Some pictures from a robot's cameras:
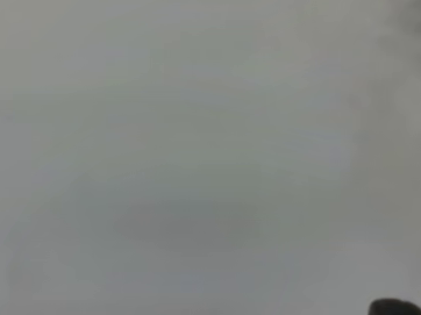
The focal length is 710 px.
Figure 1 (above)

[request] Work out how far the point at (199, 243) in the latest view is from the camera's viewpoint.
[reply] 48.9 centimetres.
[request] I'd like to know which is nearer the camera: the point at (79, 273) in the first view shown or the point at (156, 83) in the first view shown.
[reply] I'd say the point at (79, 273) in the first view shown.
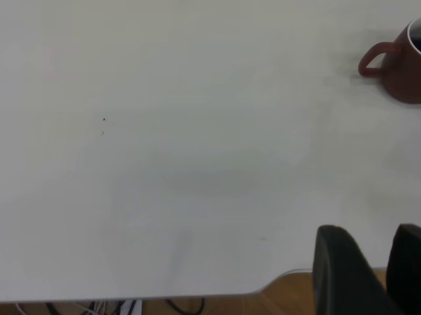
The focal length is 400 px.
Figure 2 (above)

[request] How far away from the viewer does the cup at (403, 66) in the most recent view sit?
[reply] Somewhere near 50.6 centimetres.
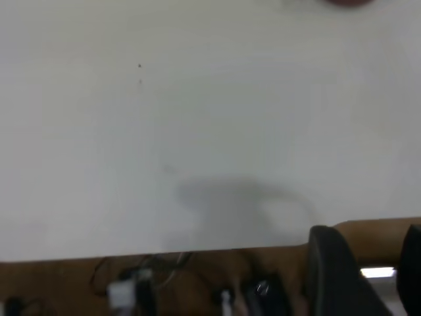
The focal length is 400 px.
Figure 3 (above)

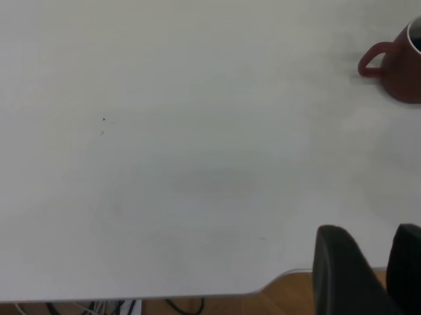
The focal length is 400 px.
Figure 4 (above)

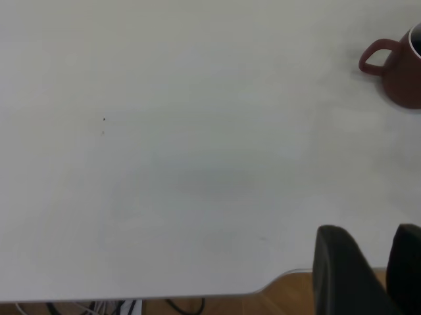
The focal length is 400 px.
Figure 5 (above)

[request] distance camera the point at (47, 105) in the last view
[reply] I'd say 54.4 centimetres.
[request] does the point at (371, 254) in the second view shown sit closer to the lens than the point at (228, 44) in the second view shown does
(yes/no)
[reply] yes
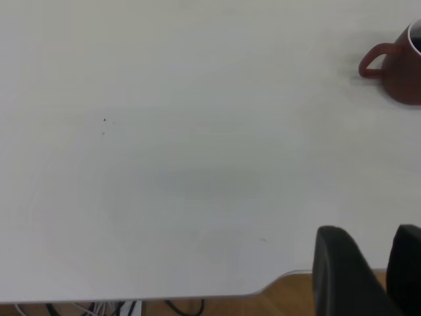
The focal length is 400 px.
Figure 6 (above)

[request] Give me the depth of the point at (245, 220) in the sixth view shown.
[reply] The camera is 47.7 centimetres from the point at (245, 220) in the sixth view shown.
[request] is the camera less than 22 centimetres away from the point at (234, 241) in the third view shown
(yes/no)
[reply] no
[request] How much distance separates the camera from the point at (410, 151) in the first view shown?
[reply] The depth is 52.7 centimetres.
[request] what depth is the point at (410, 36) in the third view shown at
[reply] Depth: 46.7 centimetres.
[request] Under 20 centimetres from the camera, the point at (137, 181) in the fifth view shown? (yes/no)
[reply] no
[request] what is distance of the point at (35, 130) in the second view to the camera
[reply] The depth is 52.8 centimetres.
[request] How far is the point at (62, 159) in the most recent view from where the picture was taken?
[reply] I'd say 51.1 centimetres.
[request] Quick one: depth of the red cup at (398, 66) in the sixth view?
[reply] Somewhere near 51.4 centimetres.
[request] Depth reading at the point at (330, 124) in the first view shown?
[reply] I'd estimate 53.5 centimetres.
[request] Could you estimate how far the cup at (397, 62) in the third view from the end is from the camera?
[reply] I'd say 51.2 centimetres.
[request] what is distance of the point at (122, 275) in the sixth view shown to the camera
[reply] Roughly 45.1 centimetres from the viewpoint.
